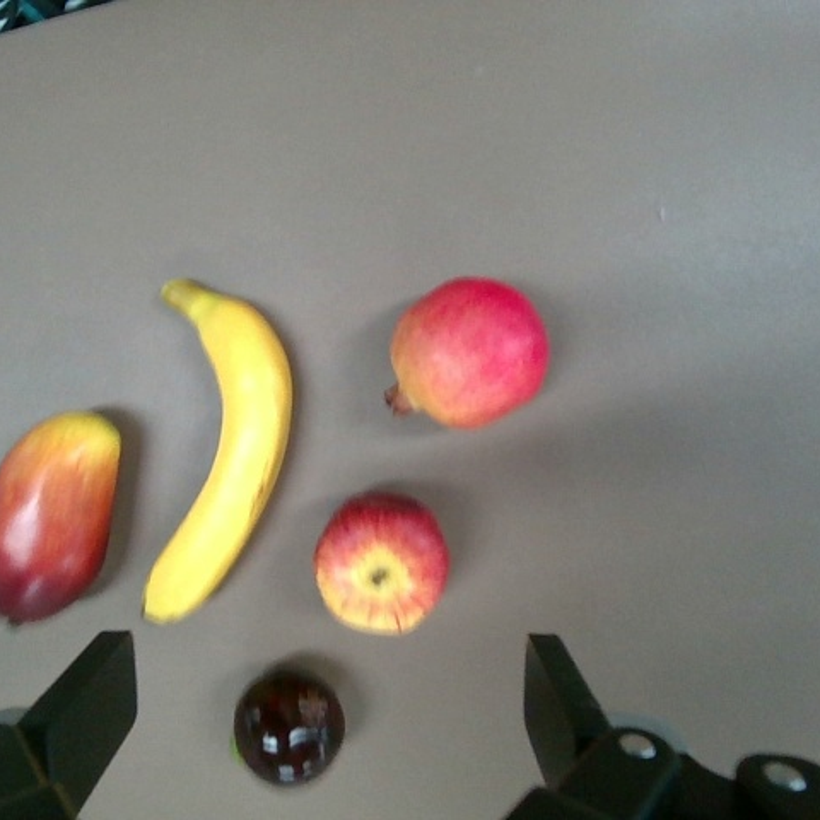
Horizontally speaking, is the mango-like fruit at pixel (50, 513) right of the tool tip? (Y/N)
N
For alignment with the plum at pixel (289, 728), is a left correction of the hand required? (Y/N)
Y
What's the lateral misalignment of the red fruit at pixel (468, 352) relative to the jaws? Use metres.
Something like 0.055 metres right.
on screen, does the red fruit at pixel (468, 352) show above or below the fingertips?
The red fruit at pixel (468, 352) appears above the fingertips in the shot.
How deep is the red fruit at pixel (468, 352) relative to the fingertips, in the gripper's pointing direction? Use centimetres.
Approx. 14.7 centimetres.
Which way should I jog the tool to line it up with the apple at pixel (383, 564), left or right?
For the apple at pixel (383, 564), it's right.
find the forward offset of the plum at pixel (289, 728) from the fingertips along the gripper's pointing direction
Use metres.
The plum at pixel (289, 728): 0.169 metres.
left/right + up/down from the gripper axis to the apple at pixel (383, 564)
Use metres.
Move 0.016 metres right and 0.023 metres down.
